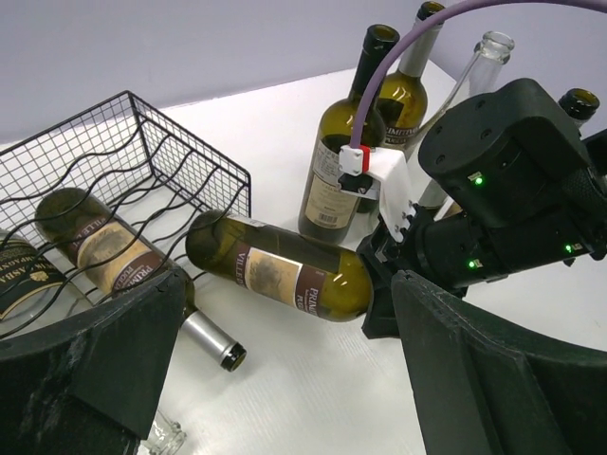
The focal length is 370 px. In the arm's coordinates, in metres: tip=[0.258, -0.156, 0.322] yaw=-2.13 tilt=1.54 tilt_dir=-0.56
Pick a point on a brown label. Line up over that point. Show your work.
Brown label: at (17, 255)
Spot straight below the gripper: (256, 428)
Offset right in the picture ≈ -0.257 m
Offset up in the picture ≈ 0.133 m
Picture right, in the arm's axes = (cos(yaw), sin(yaw)) = (cos(-2.13), sin(-2.13)) = (-0.531, -0.848)
Picture up, in the arm's axes = (-sin(yaw), cos(yaw)) = (0.848, -0.531)
Move = offset right × picture right + offset up × picture up = -0.257 × (-0.531, -0.848) + 0.133 × (0.848, -0.531) = (0.249, 0.147) m
Target = tip + move = (0.258, -0.156) + (0.249, 0.147) = (0.507, -0.009) m
Length of the move = √(0.249² + 0.147²) = 0.289 m
Lined up before the move (within 0.02 m)? 0.289 ≥ 0.02, so no
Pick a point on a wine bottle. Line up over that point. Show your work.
Wine bottle: at (74, 218)
Spot straight below the gripper: (256, 428)
Offset right in the picture ≈ -0.222 m
Offset up in the picture ≈ 0.188 m
Picture right, in the arm's axes = (cos(yaw), sin(yaw)) = (cos(-2.13), sin(-2.13)) = (-0.531, -0.848)
Picture up, in the arm's axes = (-sin(yaw), cos(yaw)) = (0.848, -0.531)
Move = offset right × picture right + offset up × picture up = -0.222 × (-0.531, -0.848) + 0.188 × (0.848, -0.531) = (0.277, 0.088) m
Target = tip + move = (0.258, -0.156) + (0.277, 0.088) = (0.535, -0.068) m
Length of the move = √(0.277² + 0.088²) = 0.291 m
Lined up before the move (within 0.02 m)? 0.291 ≥ 0.02, so no
